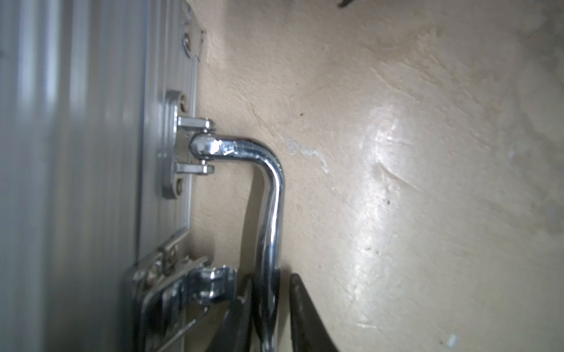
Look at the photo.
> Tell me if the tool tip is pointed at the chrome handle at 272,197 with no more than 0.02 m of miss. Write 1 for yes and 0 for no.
0
